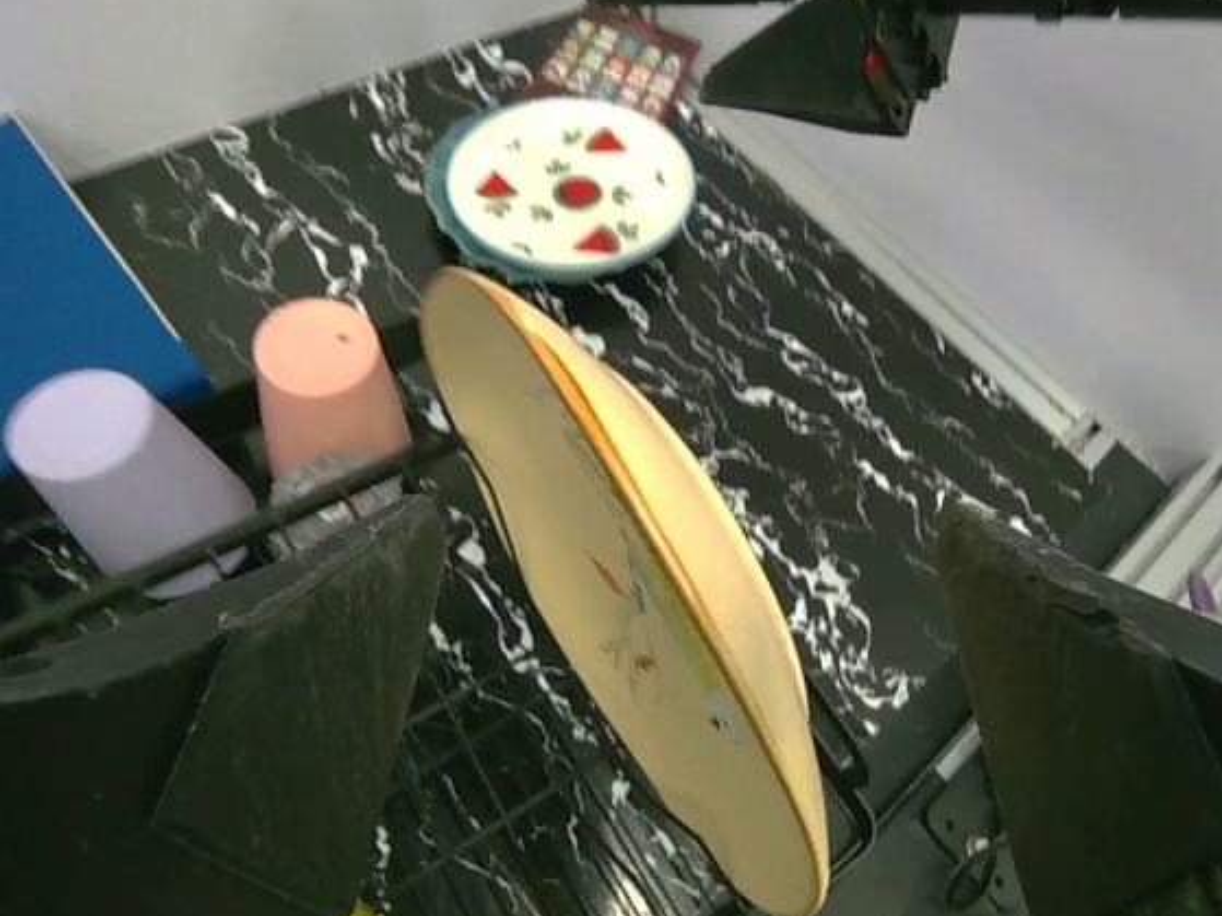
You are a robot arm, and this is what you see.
(1) Looking at the picture, what's the actual width of the salmon-pink cup at (329,394)?
Solution: 0.065 m
